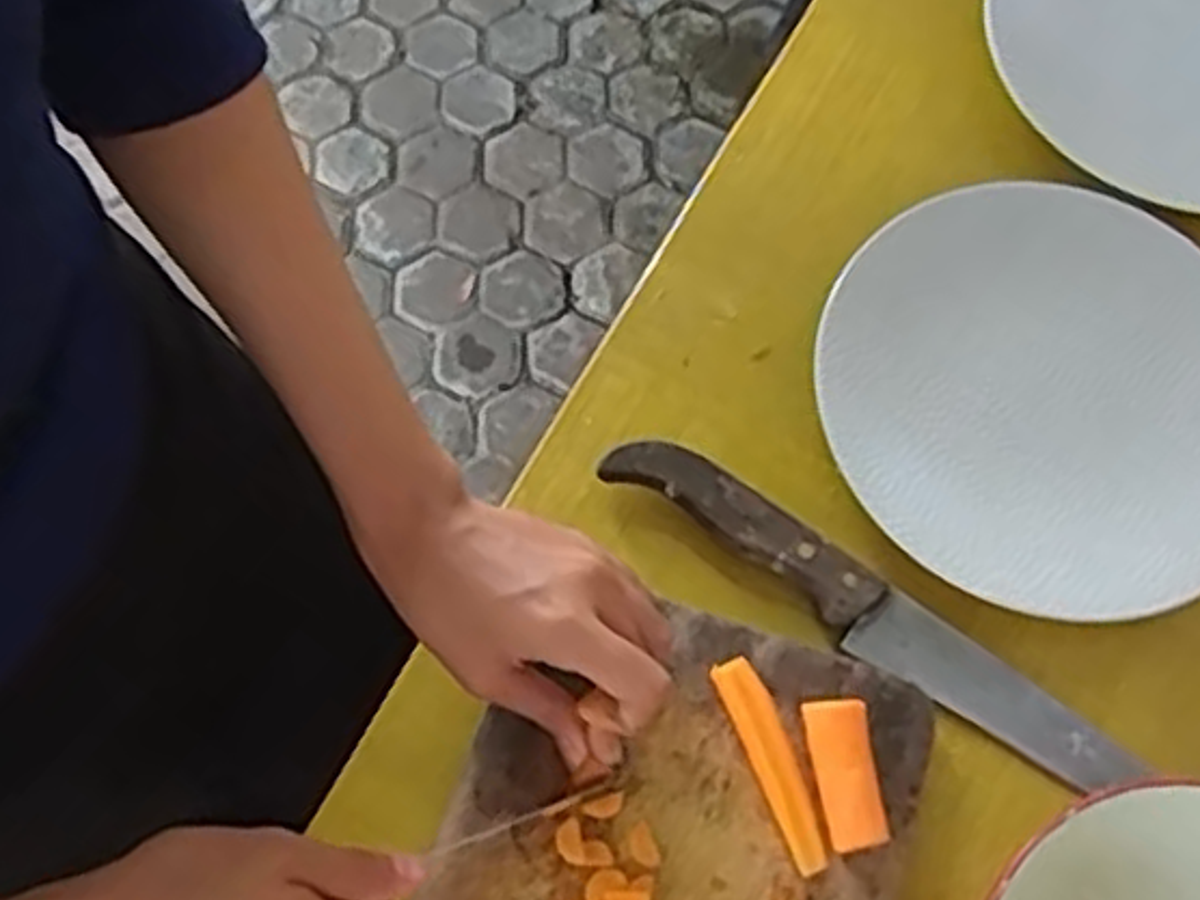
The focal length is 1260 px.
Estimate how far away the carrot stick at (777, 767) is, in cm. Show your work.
Opposite edges: (728, 660), (823, 872)
Real span ≈ 8.9 cm
Span in pixels = √((823 - 728)² + (872 - 660)²) = 232 px
Depth = focal length × real span / span in pixels = 1260 × 8.9 / 232 = 48.3 cm
